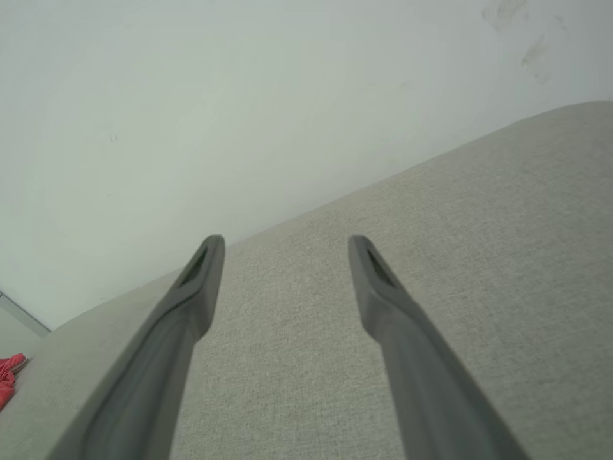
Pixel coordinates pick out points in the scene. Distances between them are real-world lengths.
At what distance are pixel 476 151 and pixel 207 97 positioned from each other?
0.462 m

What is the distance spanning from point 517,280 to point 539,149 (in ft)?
0.646

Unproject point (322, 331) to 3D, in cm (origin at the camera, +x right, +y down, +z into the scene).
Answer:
(1.4, 8.8, 27.5)

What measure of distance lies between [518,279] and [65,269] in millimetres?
988

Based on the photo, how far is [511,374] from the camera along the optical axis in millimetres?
192

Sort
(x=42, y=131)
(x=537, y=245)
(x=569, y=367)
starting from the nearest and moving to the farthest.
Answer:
(x=569, y=367) → (x=537, y=245) → (x=42, y=131)

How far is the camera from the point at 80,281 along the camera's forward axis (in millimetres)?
816

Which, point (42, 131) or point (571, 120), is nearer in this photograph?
point (571, 120)

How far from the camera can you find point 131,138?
0.617 m

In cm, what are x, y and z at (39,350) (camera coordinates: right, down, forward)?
(-52.3, 23.7, 56.1)

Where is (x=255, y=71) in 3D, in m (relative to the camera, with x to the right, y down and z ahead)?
(-0.092, -0.286, 0.555)

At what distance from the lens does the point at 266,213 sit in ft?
2.288

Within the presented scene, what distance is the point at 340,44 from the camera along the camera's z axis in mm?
534

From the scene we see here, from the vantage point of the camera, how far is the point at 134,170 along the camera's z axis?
65.1 cm

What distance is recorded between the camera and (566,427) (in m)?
0.162

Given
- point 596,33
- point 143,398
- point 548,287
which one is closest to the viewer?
point 143,398

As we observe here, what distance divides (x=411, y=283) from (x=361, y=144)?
405mm

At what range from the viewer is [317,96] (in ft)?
1.888

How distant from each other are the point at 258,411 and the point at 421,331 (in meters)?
0.213

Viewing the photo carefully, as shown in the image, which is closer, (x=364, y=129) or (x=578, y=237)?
(x=578, y=237)

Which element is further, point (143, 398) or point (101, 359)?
point (101, 359)

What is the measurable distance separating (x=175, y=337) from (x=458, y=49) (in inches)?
25.12

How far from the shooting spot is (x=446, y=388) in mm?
63
